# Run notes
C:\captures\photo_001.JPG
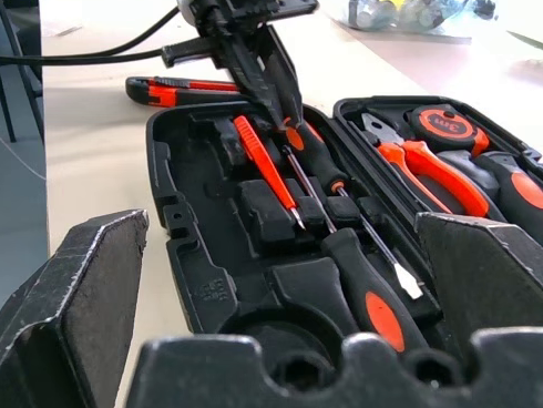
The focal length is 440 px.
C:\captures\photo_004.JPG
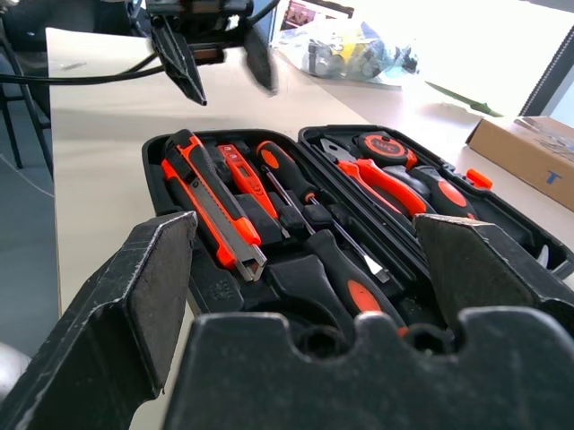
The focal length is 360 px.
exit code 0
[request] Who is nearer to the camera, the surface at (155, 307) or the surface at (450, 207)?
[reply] surface at (155, 307)
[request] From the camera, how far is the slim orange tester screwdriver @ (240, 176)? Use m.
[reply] 0.269
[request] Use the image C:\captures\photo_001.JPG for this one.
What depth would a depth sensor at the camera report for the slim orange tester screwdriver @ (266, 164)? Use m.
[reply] 0.285
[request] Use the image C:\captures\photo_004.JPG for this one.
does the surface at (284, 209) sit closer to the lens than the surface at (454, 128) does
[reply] Yes.
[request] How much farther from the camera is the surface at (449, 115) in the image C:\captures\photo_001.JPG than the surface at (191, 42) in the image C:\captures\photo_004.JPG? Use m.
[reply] 0.090
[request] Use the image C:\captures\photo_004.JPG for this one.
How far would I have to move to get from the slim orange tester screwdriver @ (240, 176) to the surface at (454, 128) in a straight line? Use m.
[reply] 0.494
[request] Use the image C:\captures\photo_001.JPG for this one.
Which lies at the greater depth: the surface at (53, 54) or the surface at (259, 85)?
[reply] surface at (53, 54)
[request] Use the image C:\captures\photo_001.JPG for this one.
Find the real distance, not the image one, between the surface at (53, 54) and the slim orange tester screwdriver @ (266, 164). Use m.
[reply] 0.291
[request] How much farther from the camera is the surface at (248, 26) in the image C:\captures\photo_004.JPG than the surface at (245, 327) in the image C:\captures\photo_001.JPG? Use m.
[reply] 0.113
